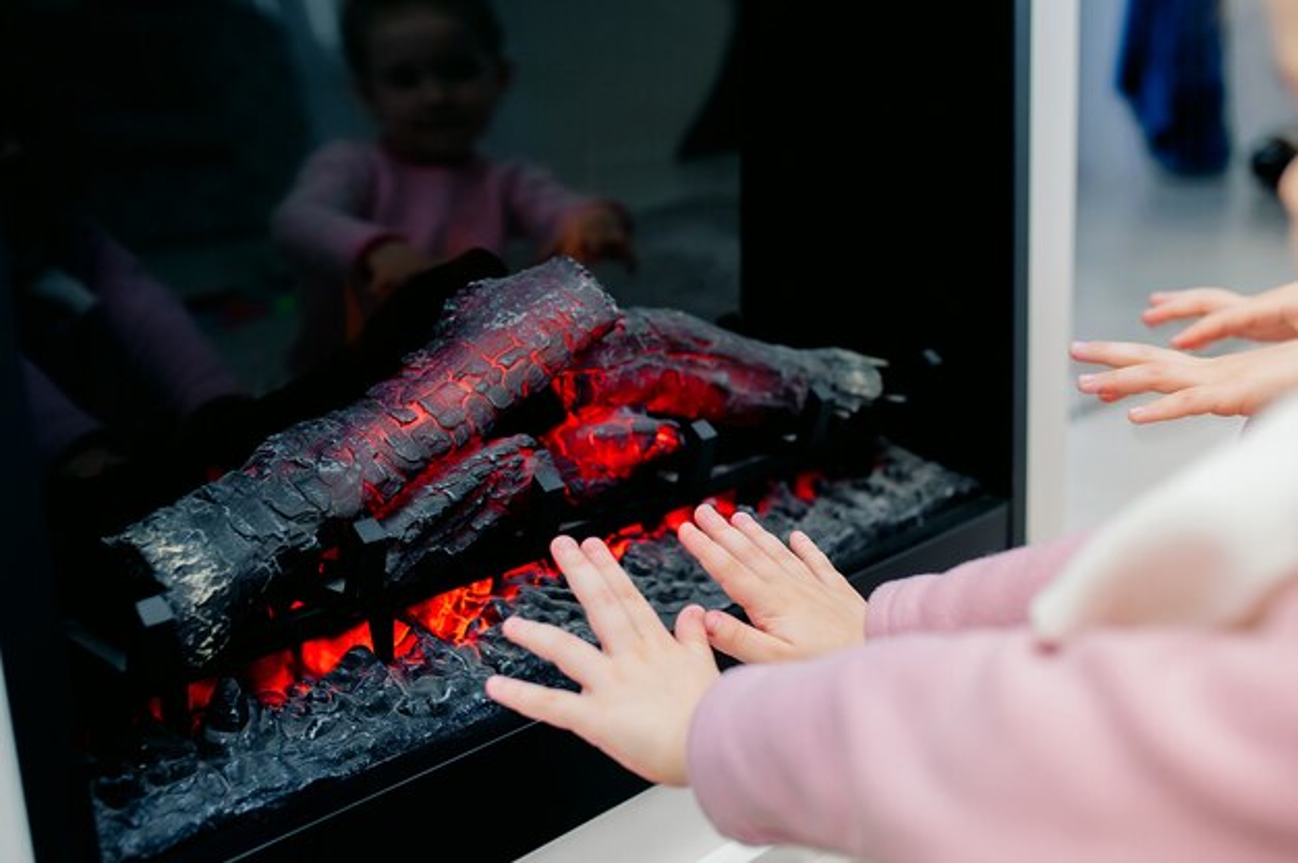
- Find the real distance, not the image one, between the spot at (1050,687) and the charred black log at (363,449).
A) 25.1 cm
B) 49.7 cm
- B)
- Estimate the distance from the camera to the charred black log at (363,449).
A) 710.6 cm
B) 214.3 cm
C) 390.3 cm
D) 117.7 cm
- D)
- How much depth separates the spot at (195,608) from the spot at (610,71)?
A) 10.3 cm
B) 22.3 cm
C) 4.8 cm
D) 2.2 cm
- B)
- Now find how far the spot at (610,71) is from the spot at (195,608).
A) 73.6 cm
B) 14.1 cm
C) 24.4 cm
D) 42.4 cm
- D)
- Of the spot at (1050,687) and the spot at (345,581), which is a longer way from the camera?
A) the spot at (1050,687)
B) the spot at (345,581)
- B)
